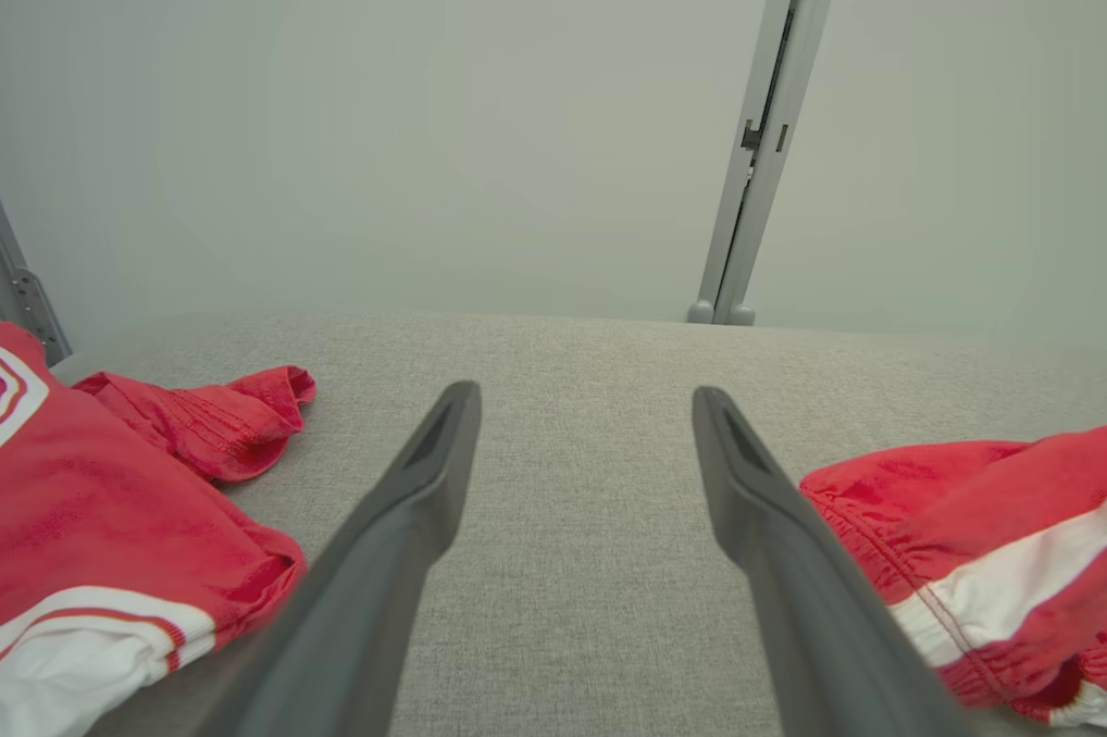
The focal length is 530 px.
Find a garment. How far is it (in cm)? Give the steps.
Pixel: (1060, 552)
Endpoints: (1032, 444), (1069, 724)
Apparent span = √((1069 − 1032)² + (724 − 444)²) = 282 px
True span ≈ 10.0 cm
Depth = focal length × true span ÷ apparent span = 530 × 10.0 ÷ 282 = 18.8 cm
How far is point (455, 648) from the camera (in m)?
0.195
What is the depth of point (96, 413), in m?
0.223
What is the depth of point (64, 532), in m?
0.190
